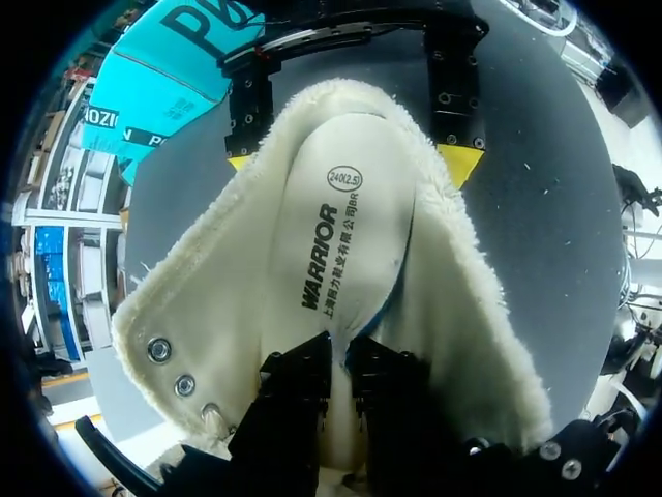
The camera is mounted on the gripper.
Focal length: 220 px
### Note to self: check how much farther the surface at 188,114 is from the camera than the insole at 345,238. Give it in mm.
61 millimetres.

### Which one's nearer, the surface at 282,123 or the surface at 280,272?
The surface at 282,123.

### What is the distance between the camera and the surface at 256,150 in mm?
90 millimetres.

### Q: distance between the surface at 188,114 and the insole at 345,238 in mm?
244 millimetres.

